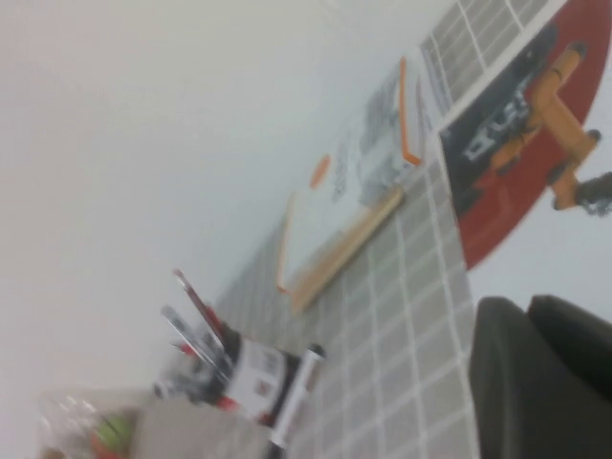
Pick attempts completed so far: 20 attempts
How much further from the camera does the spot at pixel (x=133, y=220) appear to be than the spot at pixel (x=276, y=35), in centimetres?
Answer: Around 25.3 cm.
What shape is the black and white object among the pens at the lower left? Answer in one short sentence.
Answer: It looks roughly rectangular.
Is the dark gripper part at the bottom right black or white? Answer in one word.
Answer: Black
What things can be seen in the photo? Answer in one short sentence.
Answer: There are pens or markers in a holder, some white flat items with orange on them, a red and dark picture, and part of a black gripper.
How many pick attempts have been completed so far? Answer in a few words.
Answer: 20 attempts
